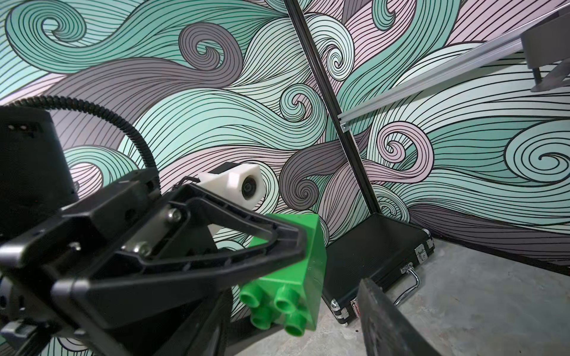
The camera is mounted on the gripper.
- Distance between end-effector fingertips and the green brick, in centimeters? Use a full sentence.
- The Euclidean distance from the gripper fingertips to the green brick is 1 centimeter.
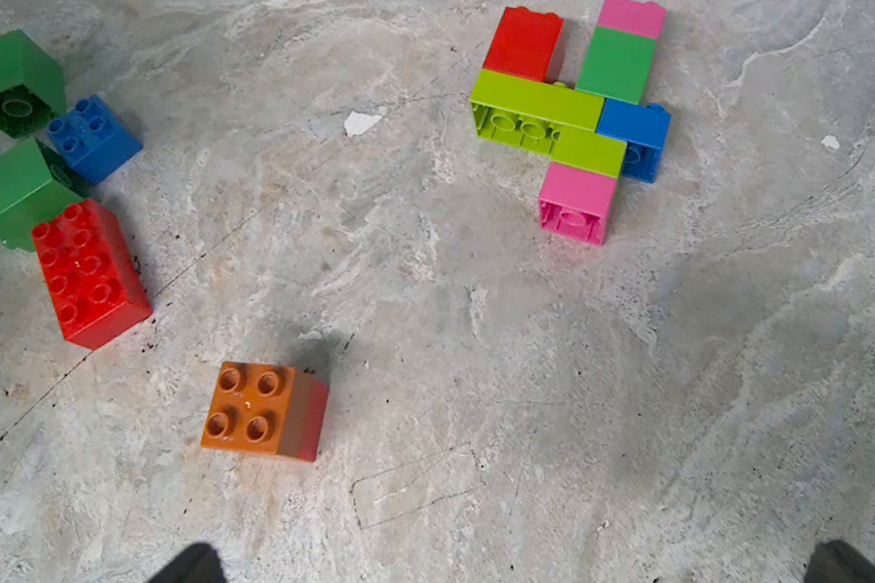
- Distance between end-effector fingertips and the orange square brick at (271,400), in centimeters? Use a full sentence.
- The Euclidean distance from the gripper fingertips to the orange square brick at (271,400) is 16 centimeters.
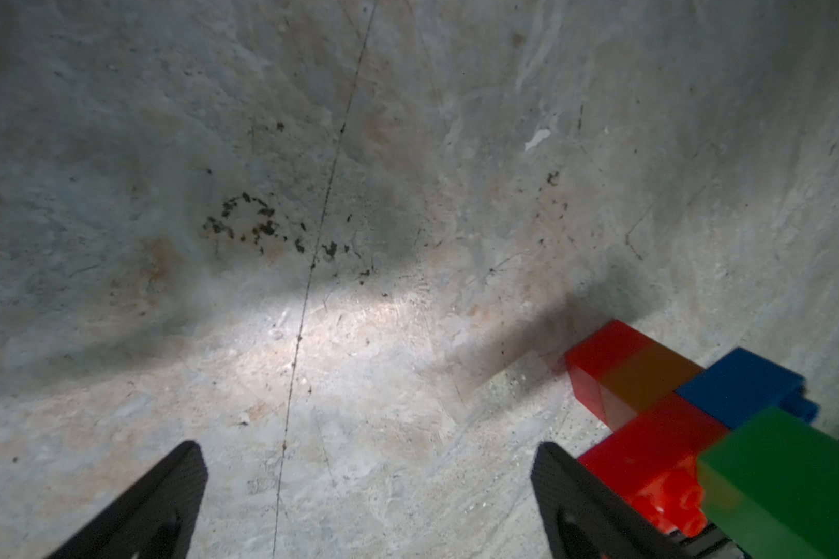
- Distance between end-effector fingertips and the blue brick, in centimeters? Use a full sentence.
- The Euclidean distance from the gripper fingertips to the blue brick is 15 centimeters.
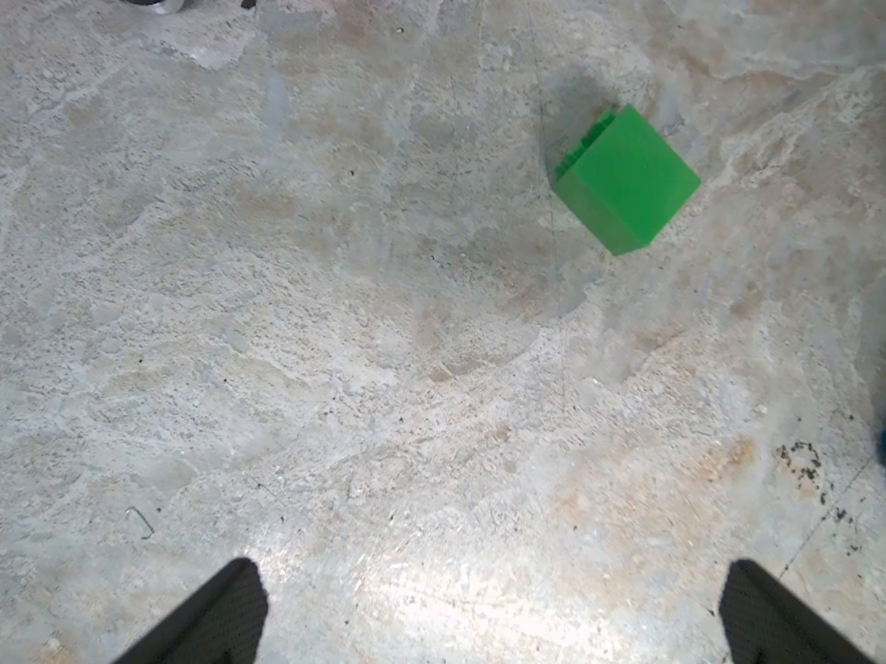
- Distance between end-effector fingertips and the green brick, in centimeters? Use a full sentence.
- The Euclidean distance from the gripper fingertips to the green brick is 13 centimeters.
